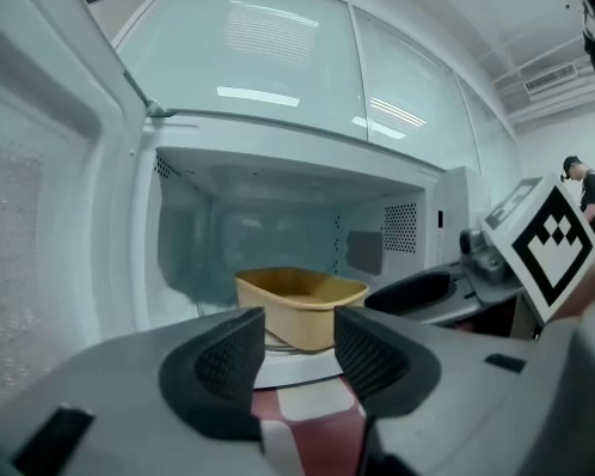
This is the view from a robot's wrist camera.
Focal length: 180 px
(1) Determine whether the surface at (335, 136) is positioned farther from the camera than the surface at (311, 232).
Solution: no
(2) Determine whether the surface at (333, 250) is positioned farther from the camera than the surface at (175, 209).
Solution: yes
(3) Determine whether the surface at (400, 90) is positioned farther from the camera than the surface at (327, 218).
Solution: yes
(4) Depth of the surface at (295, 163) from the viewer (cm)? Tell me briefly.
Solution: 14.3 cm, roughly.
